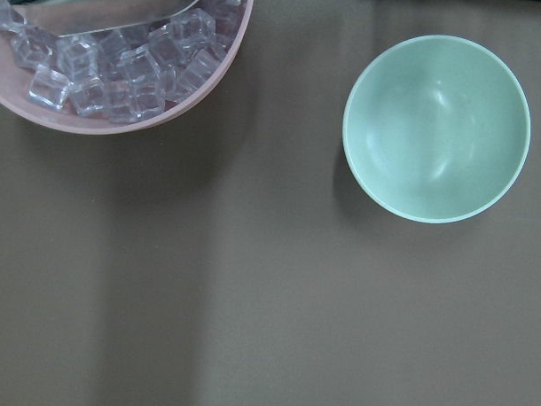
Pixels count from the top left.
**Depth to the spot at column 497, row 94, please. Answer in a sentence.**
Its depth is about 308 mm.

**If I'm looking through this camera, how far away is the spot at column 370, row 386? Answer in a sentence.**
It's roughly 356 mm from the lens.

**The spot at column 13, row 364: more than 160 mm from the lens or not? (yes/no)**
yes

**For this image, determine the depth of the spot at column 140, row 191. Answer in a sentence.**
I'd estimate 353 mm.

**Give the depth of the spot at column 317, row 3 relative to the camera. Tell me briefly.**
Estimated at 347 mm.

